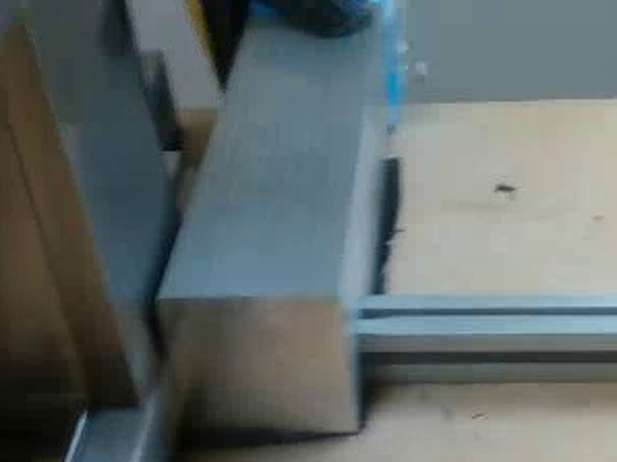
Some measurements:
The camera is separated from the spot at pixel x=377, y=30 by 75 cm.
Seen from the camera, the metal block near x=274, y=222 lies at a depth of 58 cm.
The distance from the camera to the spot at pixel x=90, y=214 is 49 cm.
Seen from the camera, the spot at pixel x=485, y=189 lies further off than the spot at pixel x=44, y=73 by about 28 cm.
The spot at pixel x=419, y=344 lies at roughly 58 cm from the camera.
